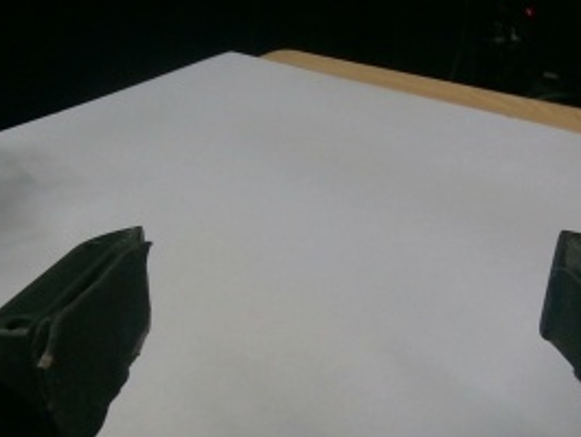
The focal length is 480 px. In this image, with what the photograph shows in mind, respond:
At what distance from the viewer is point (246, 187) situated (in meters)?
0.361

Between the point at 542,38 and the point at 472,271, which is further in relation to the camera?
the point at 542,38

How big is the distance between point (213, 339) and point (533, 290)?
168 millimetres

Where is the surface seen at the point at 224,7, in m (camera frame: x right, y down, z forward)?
(-0.178, -0.573, 1.306)

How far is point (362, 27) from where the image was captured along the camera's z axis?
1559mm

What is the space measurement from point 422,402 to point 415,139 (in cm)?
25.0

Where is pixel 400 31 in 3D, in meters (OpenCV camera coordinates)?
(0.354, -0.599, 1.534)

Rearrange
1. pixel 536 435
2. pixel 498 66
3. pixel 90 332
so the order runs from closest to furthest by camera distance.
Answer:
pixel 90 332 < pixel 536 435 < pixel 498 66

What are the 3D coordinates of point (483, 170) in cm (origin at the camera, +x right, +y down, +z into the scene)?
(14.2, -3.6, 34.9)

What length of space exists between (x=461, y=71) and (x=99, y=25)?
1.075 meters

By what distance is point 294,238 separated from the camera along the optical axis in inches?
11.98

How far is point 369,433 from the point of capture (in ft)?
0.630

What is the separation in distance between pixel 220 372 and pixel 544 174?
262 millimetres

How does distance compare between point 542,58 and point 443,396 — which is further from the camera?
point 542,58

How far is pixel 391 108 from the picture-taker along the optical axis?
45.8cm

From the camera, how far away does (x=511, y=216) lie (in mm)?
300

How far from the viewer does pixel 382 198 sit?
1.088 feet

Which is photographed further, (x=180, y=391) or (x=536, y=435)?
(x=180, y=391)

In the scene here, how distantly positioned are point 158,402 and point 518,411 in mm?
155

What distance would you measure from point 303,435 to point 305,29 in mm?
1581

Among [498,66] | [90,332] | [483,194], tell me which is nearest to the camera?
[90,332]

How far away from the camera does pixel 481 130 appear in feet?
1.319

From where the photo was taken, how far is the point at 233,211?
1.105 ft
